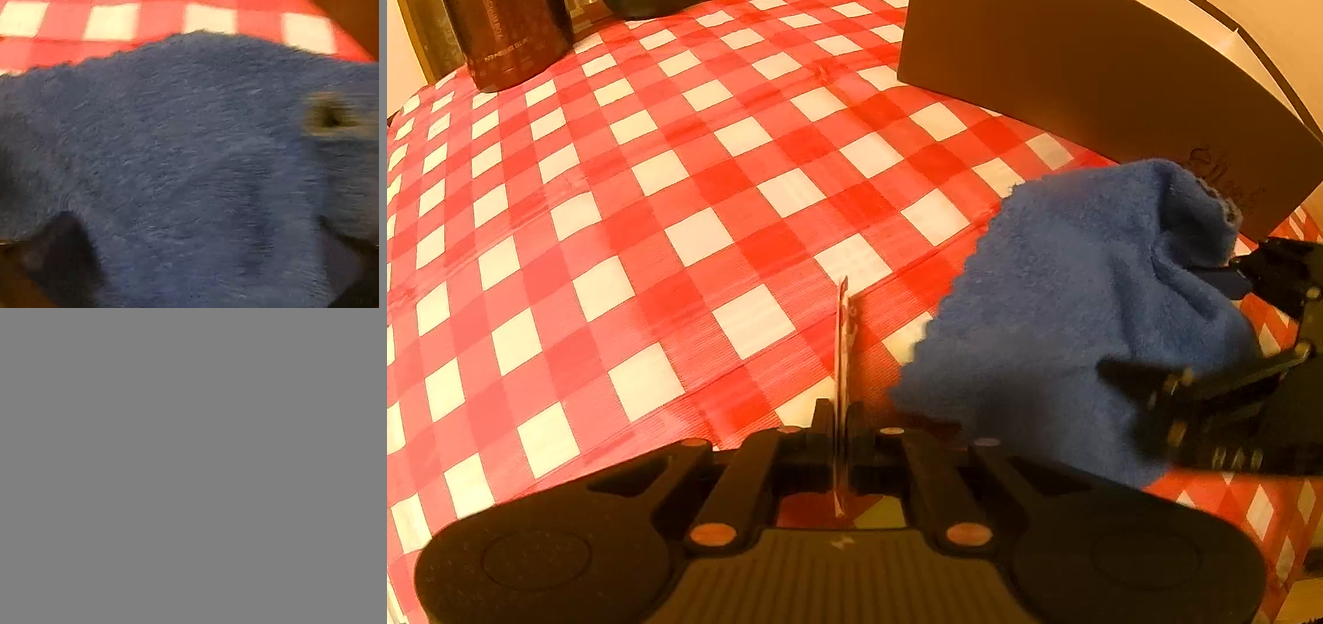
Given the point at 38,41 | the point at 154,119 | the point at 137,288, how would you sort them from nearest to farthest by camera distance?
1. the point at 137,288
2. the point at 154,119
3. the point at 38,41

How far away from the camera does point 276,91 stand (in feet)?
0.577

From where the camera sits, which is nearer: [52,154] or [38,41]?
[52,154]

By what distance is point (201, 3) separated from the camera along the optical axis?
0.222 meters

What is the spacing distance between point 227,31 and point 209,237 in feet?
0.373

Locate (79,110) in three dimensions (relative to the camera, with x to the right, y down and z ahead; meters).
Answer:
(-0.044, -0.017, 0.163)

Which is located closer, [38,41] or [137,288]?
[137,288]

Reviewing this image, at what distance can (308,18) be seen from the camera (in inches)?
8.70

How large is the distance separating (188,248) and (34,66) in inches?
4.27

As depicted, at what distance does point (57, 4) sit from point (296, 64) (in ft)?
0.446

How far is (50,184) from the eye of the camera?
13.8 centimetres

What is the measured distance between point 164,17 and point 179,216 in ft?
0.375

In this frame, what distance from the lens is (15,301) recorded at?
0.070 m

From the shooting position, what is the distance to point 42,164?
141 millimetres

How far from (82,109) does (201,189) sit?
5.7cm

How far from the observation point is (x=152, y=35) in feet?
0.688

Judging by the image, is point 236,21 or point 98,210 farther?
point 236,21

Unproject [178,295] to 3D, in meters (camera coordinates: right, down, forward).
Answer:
(-0.003, 0.044, 0.126)

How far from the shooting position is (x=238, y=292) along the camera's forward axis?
129 mm

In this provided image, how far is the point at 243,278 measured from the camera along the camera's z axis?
0.137 meters

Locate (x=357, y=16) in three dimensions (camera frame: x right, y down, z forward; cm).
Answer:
(9.0, -7.2, 20.4)

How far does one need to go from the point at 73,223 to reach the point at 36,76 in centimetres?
8.2

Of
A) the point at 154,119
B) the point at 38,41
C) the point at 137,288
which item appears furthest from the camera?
the point at 38,41
